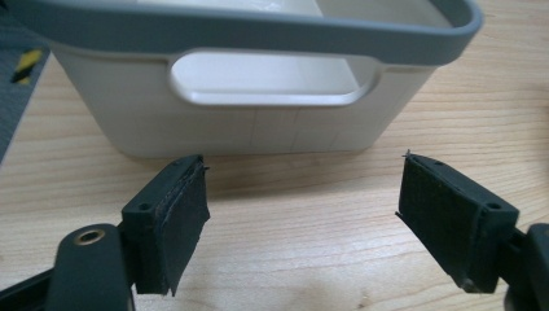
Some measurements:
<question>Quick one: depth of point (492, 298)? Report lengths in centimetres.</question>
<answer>13.5 centimetres from the camera.</answer>
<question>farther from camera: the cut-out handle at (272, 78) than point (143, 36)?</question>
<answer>yes</answer>
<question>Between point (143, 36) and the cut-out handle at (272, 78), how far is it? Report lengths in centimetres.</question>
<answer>Approximately 14.3 centimetres.</answer>
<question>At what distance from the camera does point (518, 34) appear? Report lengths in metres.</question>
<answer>It's roughly 0.349 metres from the lens.</answer>
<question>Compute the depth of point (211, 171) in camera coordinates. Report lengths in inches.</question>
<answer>6.5 inches.</answer>
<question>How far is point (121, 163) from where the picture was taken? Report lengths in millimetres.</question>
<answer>About 159 millimetres.</answer>
